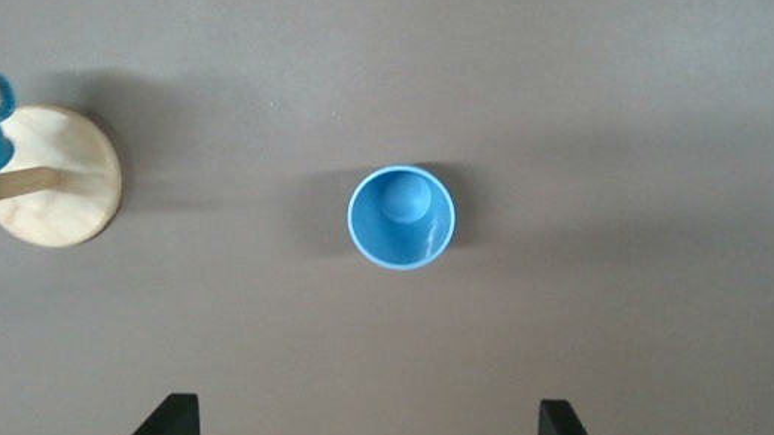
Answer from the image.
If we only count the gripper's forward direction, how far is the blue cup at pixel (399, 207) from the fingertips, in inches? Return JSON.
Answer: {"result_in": 14.5}
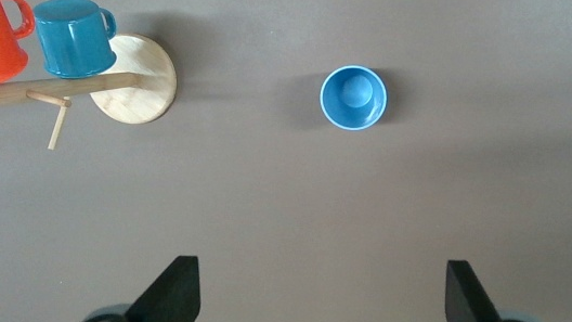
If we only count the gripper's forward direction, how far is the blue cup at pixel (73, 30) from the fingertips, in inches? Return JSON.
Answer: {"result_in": 11.7}
